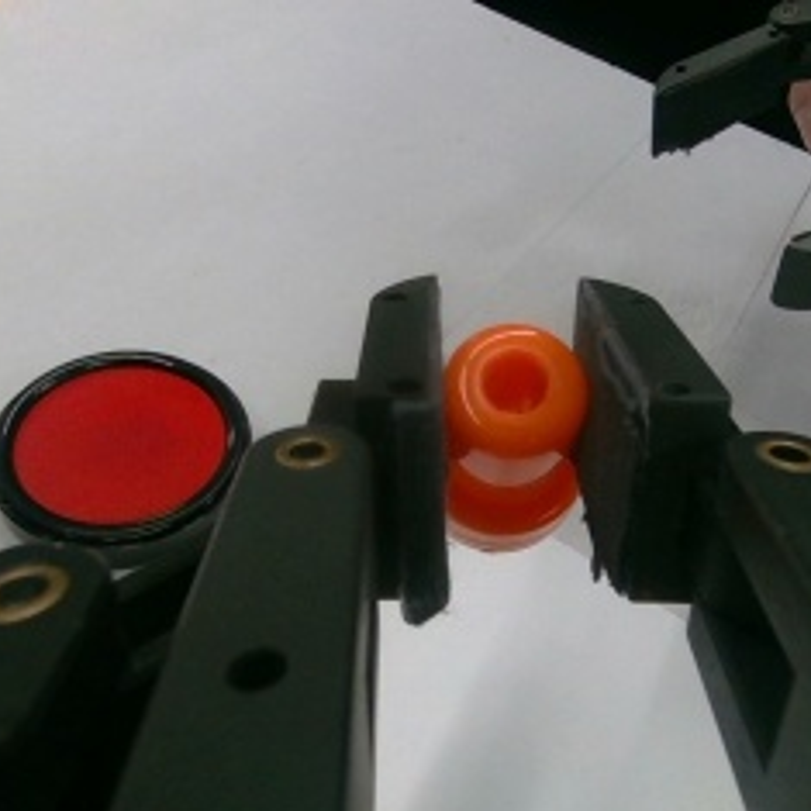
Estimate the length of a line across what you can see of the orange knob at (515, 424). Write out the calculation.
True size ≈ 3.1 cm
Edge pixels: (515, 326), (515, 546)
Size in pixels = 546 - 326 = 220 px
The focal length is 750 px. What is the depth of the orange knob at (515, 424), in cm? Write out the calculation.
Depth = focal length · true size / size in pixels = 750 · 3.1 / 220 = 10.6 cm
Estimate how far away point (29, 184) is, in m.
0.286
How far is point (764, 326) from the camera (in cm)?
33.0
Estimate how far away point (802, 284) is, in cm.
17.4
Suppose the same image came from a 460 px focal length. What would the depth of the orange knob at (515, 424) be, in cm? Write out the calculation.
Depth = focal length · true size / size in pixels = 460 · 3.1 / 220 = 6.5 cm
